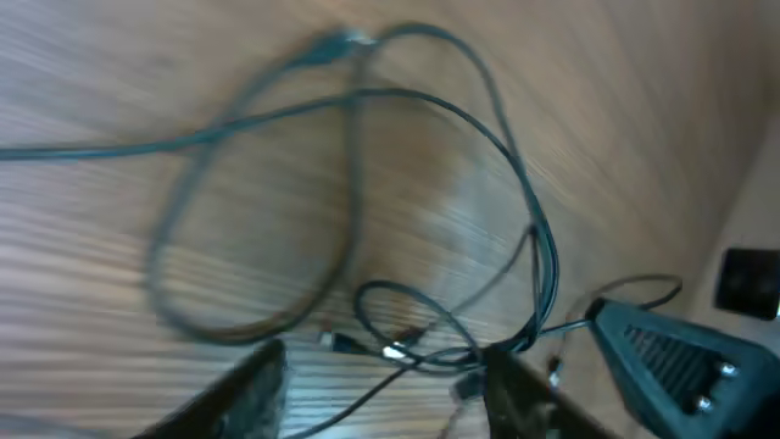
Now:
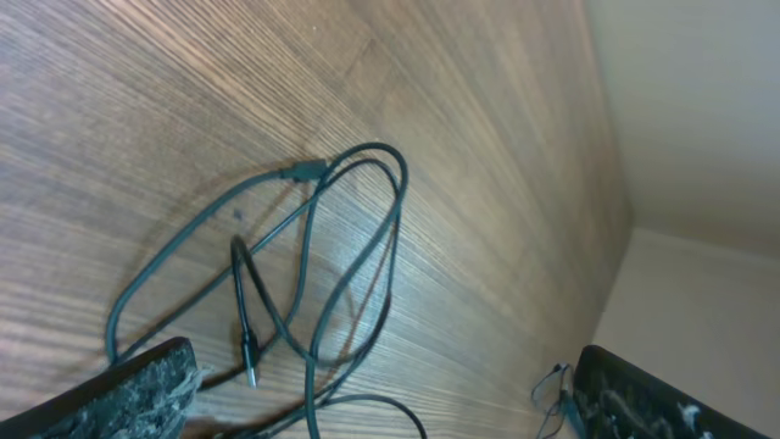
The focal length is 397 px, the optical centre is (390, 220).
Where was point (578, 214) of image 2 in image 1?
[693, 92]
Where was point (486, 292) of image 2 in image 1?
[566, 194]
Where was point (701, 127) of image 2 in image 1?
out of view
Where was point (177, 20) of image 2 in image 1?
out of view
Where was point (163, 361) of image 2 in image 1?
on the gripper
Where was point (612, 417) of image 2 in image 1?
on the gripper
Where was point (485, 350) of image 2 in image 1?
[568, 270]
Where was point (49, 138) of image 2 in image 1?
out of view
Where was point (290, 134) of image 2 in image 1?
out of view
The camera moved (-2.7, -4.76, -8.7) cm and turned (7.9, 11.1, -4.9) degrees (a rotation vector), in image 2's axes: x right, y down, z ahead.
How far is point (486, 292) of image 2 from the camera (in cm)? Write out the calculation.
Match in image 1: (566, 194)
Lens distortion: small
Without the rotation = (566, 194) rotated by (-7.9, -11.1, 4.9) degrees = (480, 260)
Parallax in y = 260 - 292 = -32 px
Pixels from centre = 260 - 220 = 40 px
Depth = (focal length * move down - pixels from centre * move ahead) / parallax = (397 * (-4.76) - 40 * (-8.7)) / (-32) = (-1889.72 - (-348)) / (-32) = -1541.72 / (-32) = 48.2 cm
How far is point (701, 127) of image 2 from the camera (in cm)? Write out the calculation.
Match in image 1: out of view, so can't triangulate
Depth: about 60.9 cm
